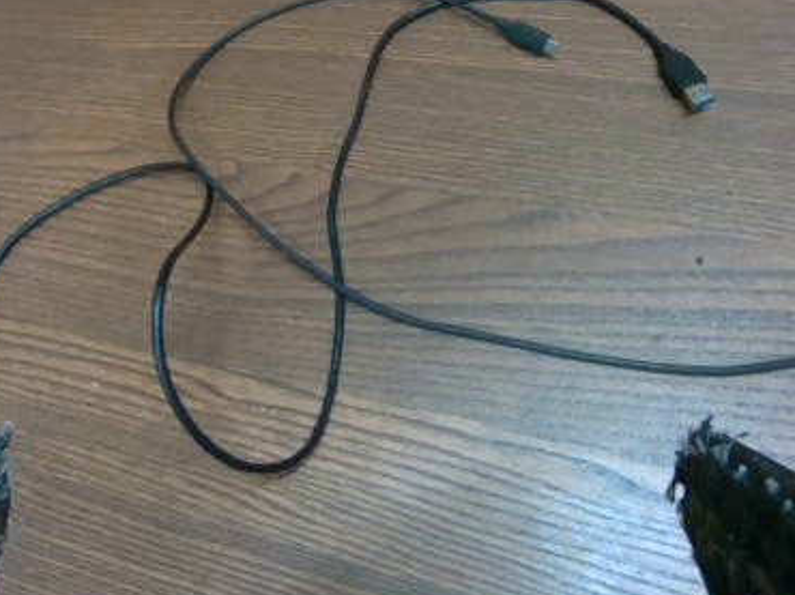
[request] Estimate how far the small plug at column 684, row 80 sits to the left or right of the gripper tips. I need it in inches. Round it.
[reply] It comes to 7 inches right.
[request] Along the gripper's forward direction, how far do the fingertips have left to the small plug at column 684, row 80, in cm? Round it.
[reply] The small plug at column 684, row 80: 31 centimetres.
